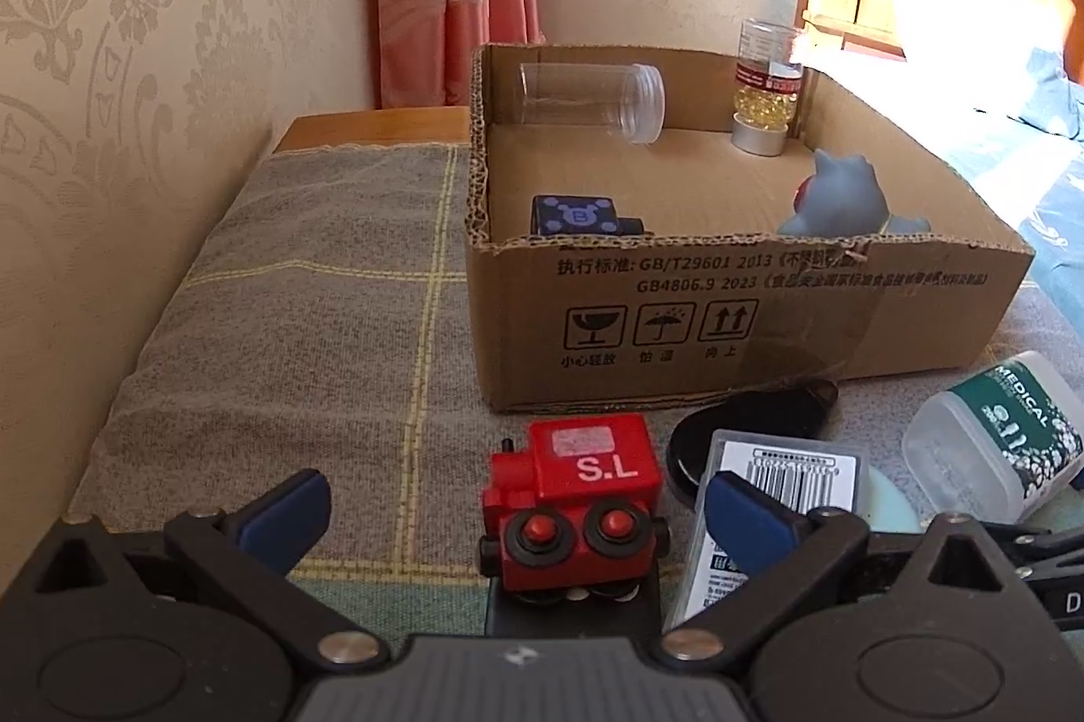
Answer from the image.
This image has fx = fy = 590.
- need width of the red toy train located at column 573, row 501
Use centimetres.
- Close to 4.9 centimetres.
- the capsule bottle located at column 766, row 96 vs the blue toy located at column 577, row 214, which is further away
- I think the capsule bottle.
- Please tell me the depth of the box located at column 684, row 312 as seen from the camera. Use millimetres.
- I'd say 190 millimetres.
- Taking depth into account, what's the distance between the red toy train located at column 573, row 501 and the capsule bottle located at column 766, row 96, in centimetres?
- Just about 31.4 centimetres.
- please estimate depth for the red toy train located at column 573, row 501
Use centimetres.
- That's 15.5 centimetres.
